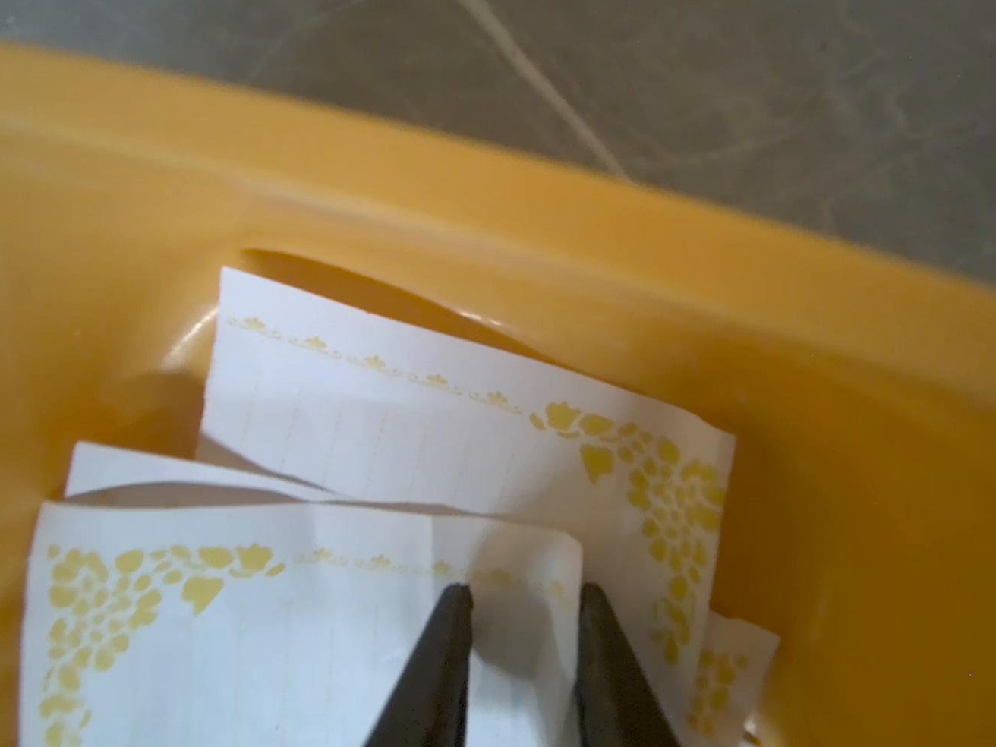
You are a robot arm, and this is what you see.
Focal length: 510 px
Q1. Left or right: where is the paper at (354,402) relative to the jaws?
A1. Left.

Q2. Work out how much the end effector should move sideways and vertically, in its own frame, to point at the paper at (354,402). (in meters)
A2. 0.028 m left and 0.036 m up.

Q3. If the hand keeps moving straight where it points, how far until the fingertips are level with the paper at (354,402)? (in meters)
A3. 0.012 m.

